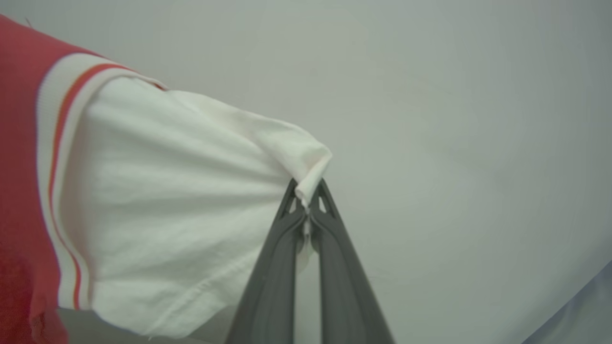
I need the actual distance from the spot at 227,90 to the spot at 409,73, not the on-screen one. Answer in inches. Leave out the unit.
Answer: 12.2
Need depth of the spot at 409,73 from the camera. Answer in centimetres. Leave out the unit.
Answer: 39.2
